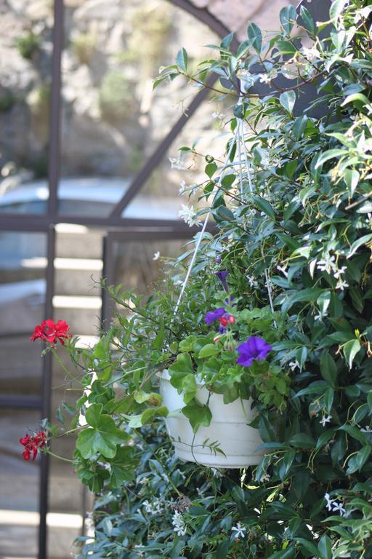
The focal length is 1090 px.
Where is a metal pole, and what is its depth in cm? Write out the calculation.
Position in the image: (47, 401)
Endpoints: (41, 558), (50, 229)
Span in the image = sqrt((50 - 41)**2 + (558 - 229)**2) = 329 px
True span ~ 129.7 cm
Depth = focal length * true span / span in the image = 1090 * 129.7 / 329 = 429.7 cm
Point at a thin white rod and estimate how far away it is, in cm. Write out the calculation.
Position in the image: (204, 226)
Endpoints: (174, 314), (237, 127)
Span in the image = sqrt((237 - 174)**2 + (314 - 127)**2) = 197 px
True span ~ 43.1 cm
Depth = focal length * true span / span in the image = 1090 * 43.1 / 197 = 238.5 cm
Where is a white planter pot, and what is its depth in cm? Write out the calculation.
Position in the image: (216, 431)
Endpoints: (163, 402), (261, 457)
Span in the image = sqrt((261 - 163)**2 + (457 - 402)**2) = 112 px
True span ~ 22.6 cm
Depth = focal length * true span / span in the image = 1090 * 22.6 / 112 = 219.9 cm
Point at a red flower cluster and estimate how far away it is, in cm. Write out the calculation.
Position in the image: (51, 332)
Endpoints: (31, 335), (69, 329)
Span in the image = sqrt((69 - 31)**2 + (335 - 329)**2) = 38 px
True span ~ 8.3 cm
Depth = focal length * true span / span in the image = 1090 * 8.3 / 38 = 238.1 cm
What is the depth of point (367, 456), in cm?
198.5
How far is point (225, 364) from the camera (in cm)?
208.8
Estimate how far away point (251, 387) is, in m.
2.12
